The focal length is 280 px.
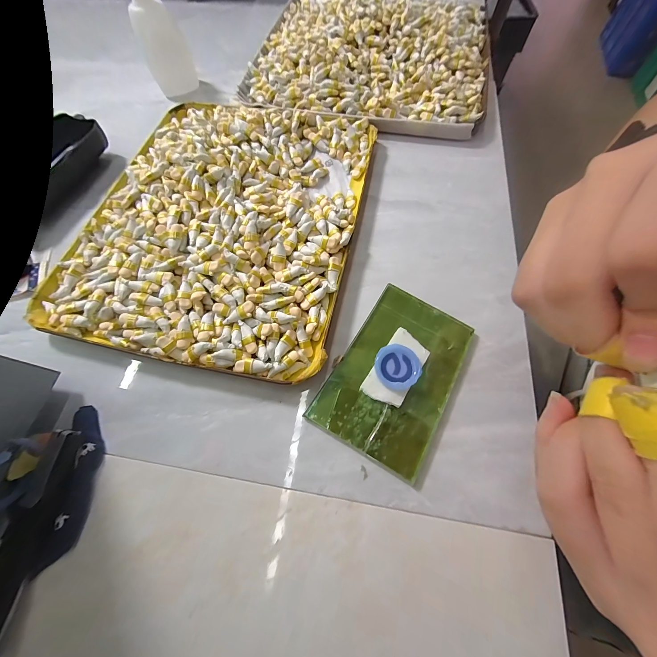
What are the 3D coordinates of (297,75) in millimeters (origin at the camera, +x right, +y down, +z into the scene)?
(-30, -245, 268)

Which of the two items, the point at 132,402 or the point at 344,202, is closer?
the point at 132,402

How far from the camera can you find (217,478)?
0.509 feet

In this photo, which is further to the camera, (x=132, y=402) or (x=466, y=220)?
(x=466, y=220)

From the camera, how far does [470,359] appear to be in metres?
0.176

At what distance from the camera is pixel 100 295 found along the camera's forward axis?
0.607 ft

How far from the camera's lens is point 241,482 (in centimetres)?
15.4

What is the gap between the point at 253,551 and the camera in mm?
140

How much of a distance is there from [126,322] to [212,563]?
0.473ft

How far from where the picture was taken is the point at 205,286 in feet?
0.604

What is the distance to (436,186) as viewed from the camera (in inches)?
9.25

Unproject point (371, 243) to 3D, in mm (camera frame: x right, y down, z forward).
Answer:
(33, -66, 215)

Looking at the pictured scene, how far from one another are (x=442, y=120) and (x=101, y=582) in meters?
0.398

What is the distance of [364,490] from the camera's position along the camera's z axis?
150 millimetres

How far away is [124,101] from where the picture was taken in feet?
0.965

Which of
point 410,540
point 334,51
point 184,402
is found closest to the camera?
point 410,540

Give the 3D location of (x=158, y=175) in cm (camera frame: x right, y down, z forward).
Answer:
(-13.1, -11.8, 21.4)

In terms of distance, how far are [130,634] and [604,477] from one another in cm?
21.1

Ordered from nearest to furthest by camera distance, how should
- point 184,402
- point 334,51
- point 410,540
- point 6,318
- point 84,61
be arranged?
point 410,540
point 184,402
point 6,318
point 334,51
point 84,61

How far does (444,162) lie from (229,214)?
191 millimetres

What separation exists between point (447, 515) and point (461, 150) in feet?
0.937

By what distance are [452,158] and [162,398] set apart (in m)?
0.298

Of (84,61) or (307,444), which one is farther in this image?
(84,61)
